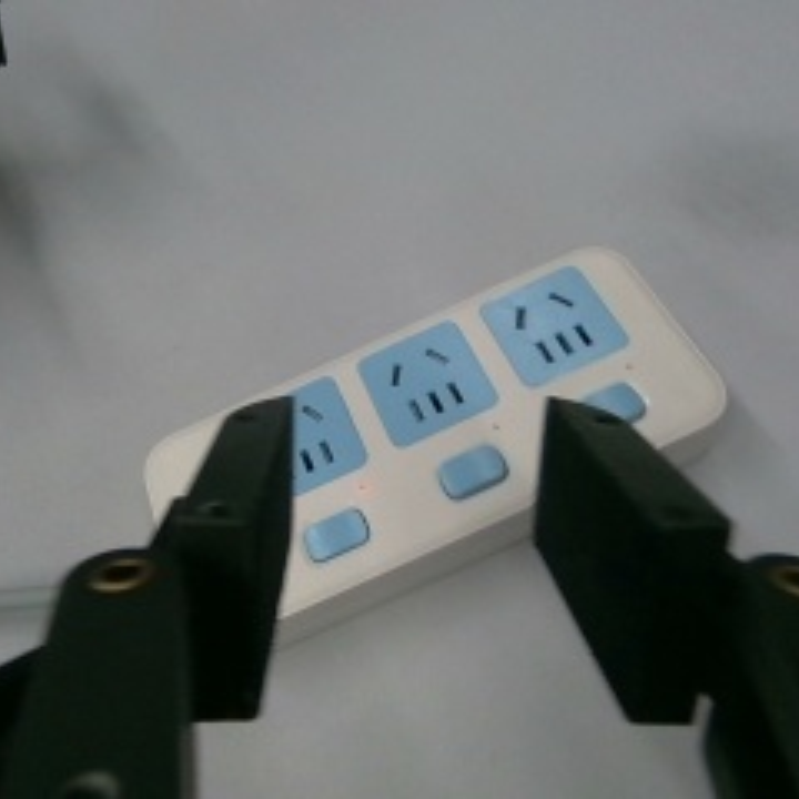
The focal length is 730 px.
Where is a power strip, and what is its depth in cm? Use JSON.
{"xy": [417, 427], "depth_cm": 21.4}
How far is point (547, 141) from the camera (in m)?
0.298
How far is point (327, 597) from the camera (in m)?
0.198
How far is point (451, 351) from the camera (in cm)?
22.3
